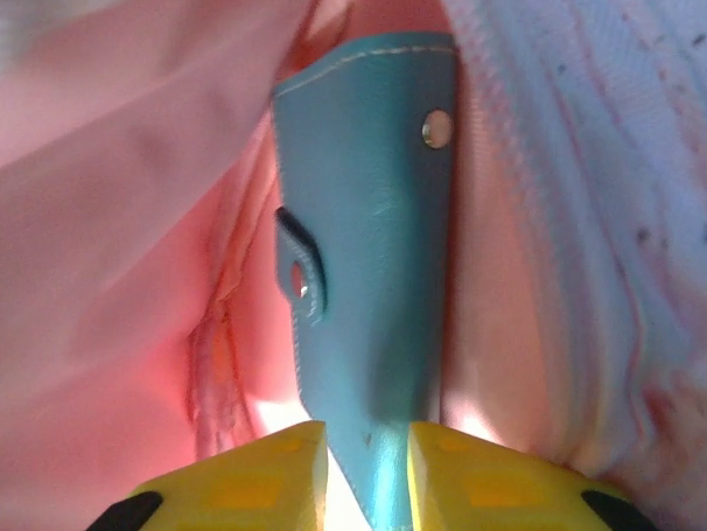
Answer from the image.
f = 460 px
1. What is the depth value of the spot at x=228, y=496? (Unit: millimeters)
65 mm, roughly.
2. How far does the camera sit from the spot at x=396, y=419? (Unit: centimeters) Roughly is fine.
Approximately 10 cm.
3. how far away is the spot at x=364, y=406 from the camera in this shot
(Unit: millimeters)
It's about 101 mm away.
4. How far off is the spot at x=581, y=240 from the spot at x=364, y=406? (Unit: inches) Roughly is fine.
Somewhere around 2 in.
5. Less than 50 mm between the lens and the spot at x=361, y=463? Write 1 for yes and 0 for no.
0
